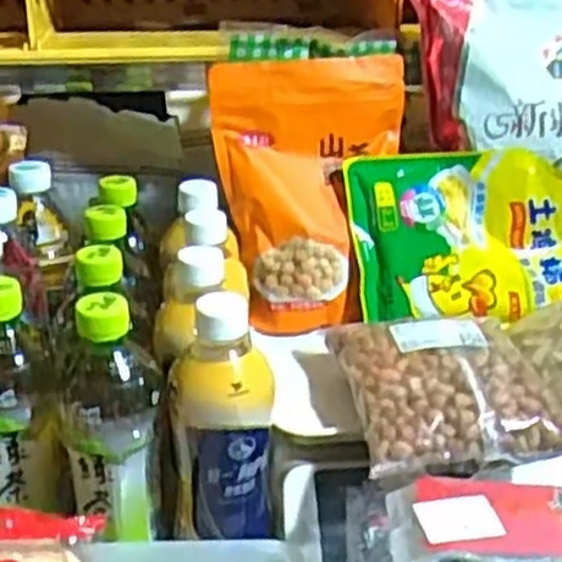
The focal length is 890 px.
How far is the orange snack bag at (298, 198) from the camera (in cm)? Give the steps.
Endpoints: (305, 59), (305, 332)
Real size ≈ 21.7 cm
Apparent size = 332 − 59 = 273 px
Depth = focal length × real size / apparent size = 890 × 21.7 / 273 = 70.7 cm
